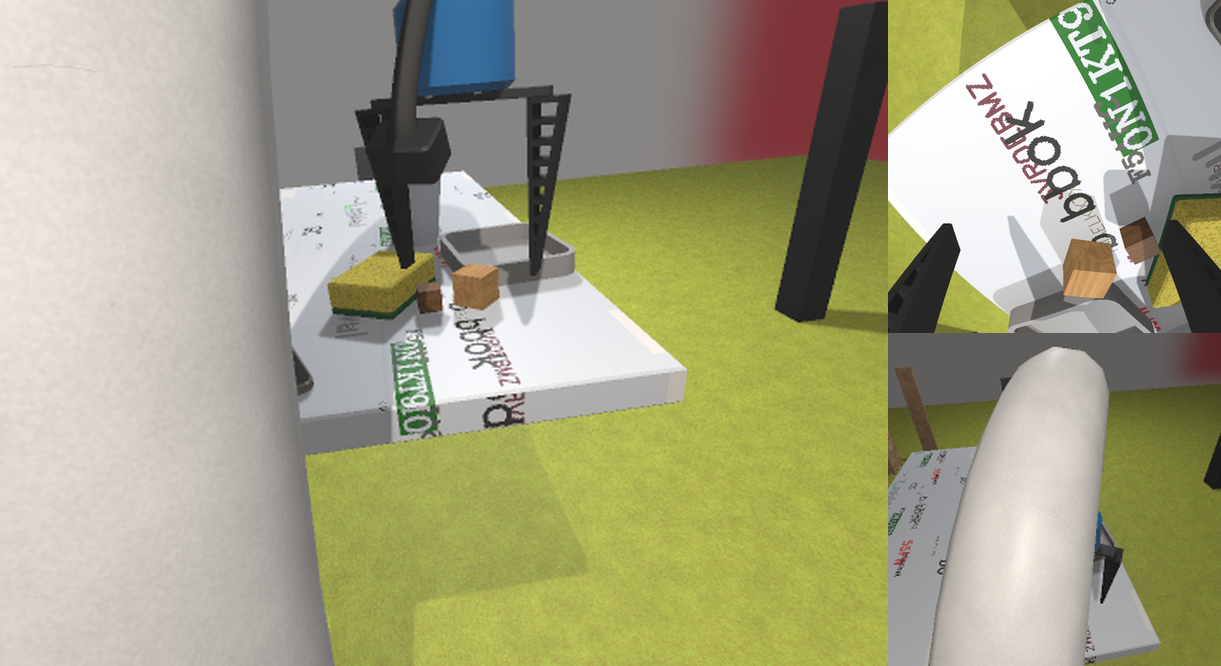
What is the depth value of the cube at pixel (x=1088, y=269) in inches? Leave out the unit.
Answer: 6.5
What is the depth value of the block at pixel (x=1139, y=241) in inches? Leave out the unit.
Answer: 6.5
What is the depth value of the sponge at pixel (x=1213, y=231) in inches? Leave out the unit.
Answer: 5.8
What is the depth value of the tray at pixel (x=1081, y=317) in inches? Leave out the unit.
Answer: 9.4
